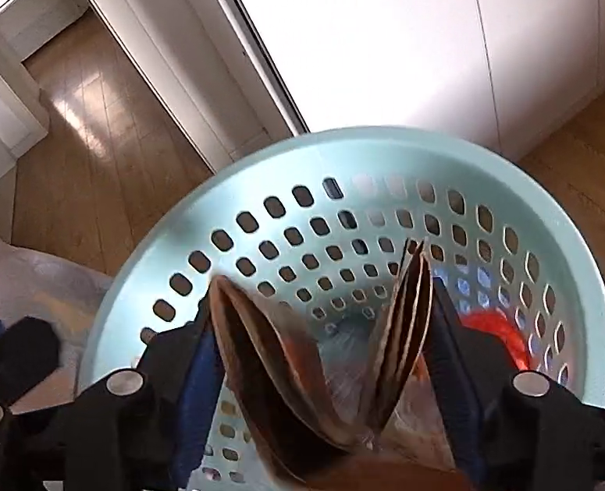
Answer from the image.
**What depth would a depth sensor at the camera report for the surface at (66, 125)? Reply in plain English.**
2183 millimetres or so.

**The surface at (438, 8) vs the surface at (475, 475): how much deeper into the scene is the first? Reply in plain English.**
Something like 565 millimetres.

**What's the range from the camera to the surface at (188, 187)? Reply in plain English.**
About 1482 millimetres.

**Does the surface at (586, 270) appear closer to the camera than the surface at (190, 179) in this picture?**
yep

**Work out how far the surface at (388, 204) is from the surface at (66, 125). Reply in plain English.**
Somewhere around 2330 millimetres.

**Depth of the surface at (388, 204) from the viewer? Reply in plain English.**
Somewhere near 299 millimetres.

